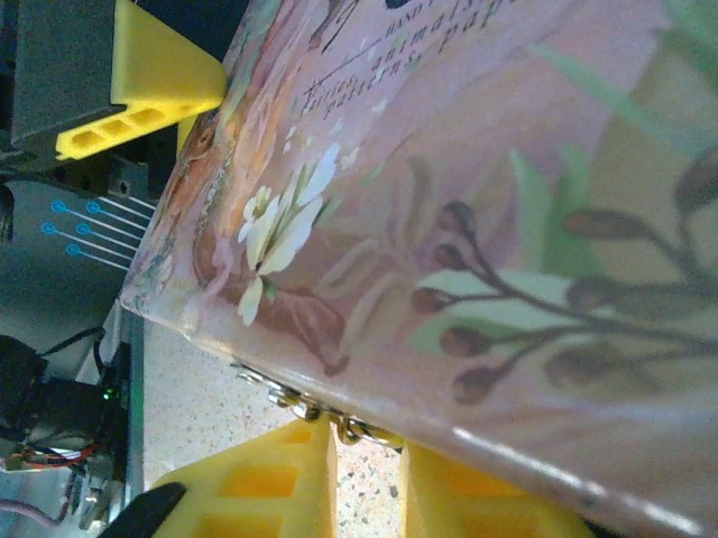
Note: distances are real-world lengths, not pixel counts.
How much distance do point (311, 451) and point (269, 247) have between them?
36mm

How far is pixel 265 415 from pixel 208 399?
81mm

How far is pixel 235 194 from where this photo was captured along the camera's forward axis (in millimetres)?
110

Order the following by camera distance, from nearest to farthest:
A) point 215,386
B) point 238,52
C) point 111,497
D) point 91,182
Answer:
point 238,52, point 91,182, point 215,386, point 111,497

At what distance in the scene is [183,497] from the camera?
6.1 centimetres

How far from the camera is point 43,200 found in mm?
612

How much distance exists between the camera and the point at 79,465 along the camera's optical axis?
0.443 m

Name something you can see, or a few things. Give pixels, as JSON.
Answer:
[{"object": "small brassy fitting", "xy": [294, 401]}]

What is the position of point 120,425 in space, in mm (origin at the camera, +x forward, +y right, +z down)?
(402, -222, 140)

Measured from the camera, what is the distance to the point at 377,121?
69 millimetres

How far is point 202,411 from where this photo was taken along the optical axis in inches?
11.24

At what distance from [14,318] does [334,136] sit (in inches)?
30.89

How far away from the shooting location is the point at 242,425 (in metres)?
0.237

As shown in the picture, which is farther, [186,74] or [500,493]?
[186,74]

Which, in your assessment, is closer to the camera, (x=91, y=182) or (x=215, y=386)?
(x=91, y=182)

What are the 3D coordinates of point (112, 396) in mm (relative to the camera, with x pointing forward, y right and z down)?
(427, -243, 120)

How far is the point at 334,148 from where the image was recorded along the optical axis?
0.078 metres

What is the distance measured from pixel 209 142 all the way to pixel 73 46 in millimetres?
49
